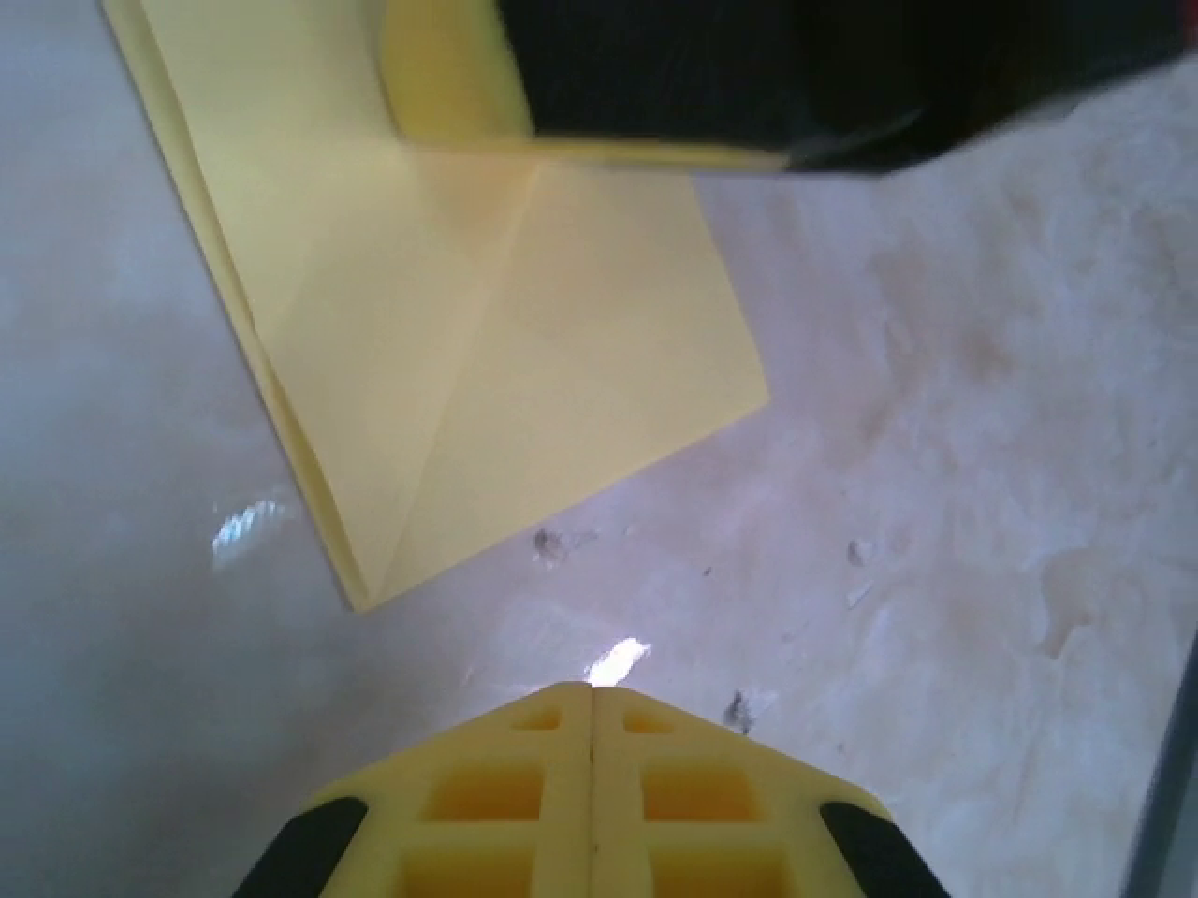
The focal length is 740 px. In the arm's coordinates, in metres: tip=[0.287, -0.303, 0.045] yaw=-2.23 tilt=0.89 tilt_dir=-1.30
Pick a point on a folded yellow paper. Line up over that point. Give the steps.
Folded yellow paper: pixel (508, 358)
Spot straight below the gripper: (488, 702)
Offset right in the picture ≈ 0.000 m
Offset up in the picture ≈ 0.057 m
Picture right, in the arm's axes = (cos(yaw), sin(yaw)) = (cos(-2.23), sin(-2.23)) = (-0.612, -0.790)
Picture up, in the arm's axes = (-sin(yaw), cos(yaw)) = (0.790, -0.612)
Move = offset right · picture right + offset up · picture up = 0.000 · (-0.612, -0.790) + 0.057 · (0.790, -0.612) = (0.045, -0.035) m
Target = tip + move = (0.287, -0.303) + (0.045, -0.035) = (0.332, -0.338) m
Distance to move = √(0.045² + (-0.035)²) = 0.057 m
Lined up before the move (within 0.02 m)? 0.057 ≥ 0.02, so no
